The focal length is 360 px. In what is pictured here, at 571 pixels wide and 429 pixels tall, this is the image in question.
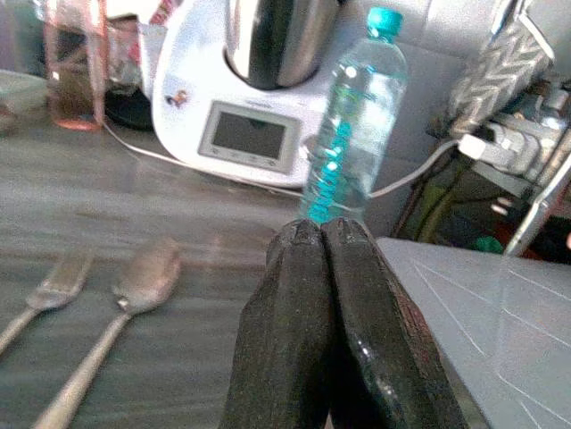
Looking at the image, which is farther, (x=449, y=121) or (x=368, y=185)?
(x=449, y=121)

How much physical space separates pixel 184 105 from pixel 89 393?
38.6 centimetres

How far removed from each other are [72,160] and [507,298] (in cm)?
52.9

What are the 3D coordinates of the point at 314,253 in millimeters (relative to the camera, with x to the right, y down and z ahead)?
(6, 9, 74)

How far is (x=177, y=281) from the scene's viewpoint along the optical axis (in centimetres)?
28.4

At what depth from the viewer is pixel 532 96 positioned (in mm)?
604

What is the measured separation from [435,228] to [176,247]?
55.8 cm

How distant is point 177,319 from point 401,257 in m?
0.27

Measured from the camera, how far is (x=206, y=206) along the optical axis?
1.364 feet

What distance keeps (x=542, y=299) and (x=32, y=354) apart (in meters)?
0.47

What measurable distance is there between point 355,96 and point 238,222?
17.8 cm

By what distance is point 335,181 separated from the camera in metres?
0.35

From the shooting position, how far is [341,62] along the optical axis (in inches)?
12.91

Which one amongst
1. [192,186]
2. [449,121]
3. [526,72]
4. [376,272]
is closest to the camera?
[376,272]

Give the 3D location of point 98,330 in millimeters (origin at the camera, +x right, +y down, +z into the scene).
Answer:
(-118, 75, 226)

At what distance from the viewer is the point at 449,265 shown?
1.399 feet

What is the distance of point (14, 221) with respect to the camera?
309 millimetres

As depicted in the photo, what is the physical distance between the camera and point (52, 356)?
204mm

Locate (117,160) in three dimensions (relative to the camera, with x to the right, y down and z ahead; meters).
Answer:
(-0.226, -0.066, 0.482)

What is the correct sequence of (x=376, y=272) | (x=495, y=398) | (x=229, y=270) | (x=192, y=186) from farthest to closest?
(x=192, y=186) > (x=229, y=270) > (x=495, y=398) > (x=376, y=272)

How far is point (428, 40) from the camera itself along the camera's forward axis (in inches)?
28.28

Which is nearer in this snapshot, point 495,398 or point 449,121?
point 495,398

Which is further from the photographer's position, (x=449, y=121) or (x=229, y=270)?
(x=449, y=121)
